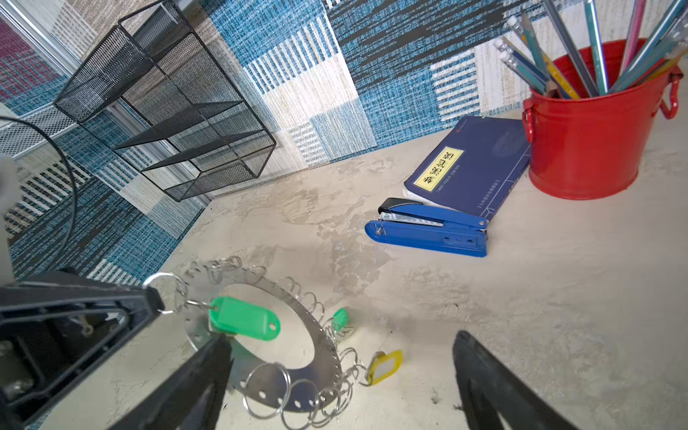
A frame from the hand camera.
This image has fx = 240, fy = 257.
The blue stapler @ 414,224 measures 5.3 centimeters across.
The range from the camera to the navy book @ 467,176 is 34.8 centimeters.
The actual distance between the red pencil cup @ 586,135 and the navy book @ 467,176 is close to 13.4 centimeters.
